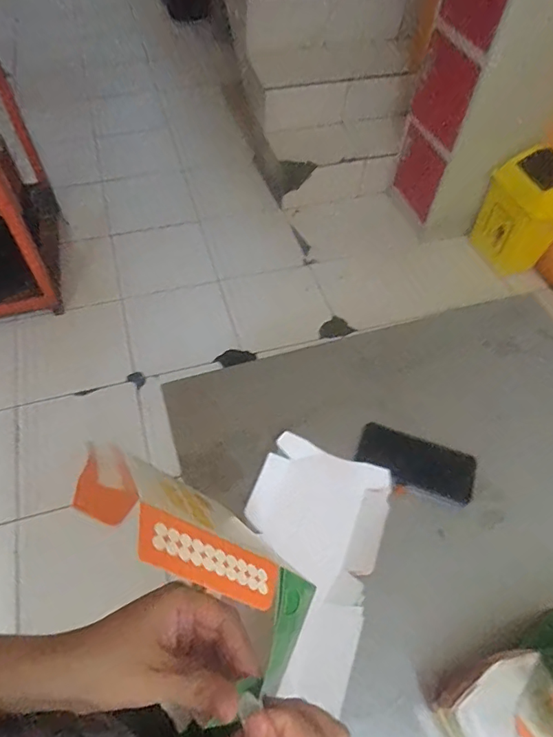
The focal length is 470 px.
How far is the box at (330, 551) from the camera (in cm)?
61.3
